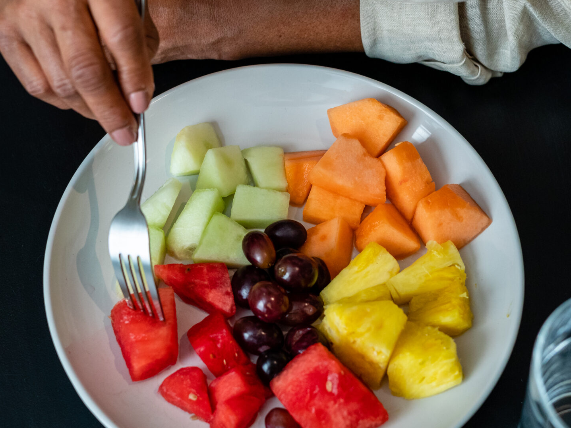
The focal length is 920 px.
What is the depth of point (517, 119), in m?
0.584
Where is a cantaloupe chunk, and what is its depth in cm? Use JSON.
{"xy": [450, 216], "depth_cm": 52.5}
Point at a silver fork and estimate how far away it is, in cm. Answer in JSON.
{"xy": [130, 216], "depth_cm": 52.9}
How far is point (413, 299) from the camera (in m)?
0.512
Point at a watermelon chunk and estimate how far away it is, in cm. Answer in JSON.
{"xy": [327, 398], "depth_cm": 46.7}
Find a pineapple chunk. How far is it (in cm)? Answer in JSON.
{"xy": [363, 336], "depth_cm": 47.6}
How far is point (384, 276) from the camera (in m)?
0.504
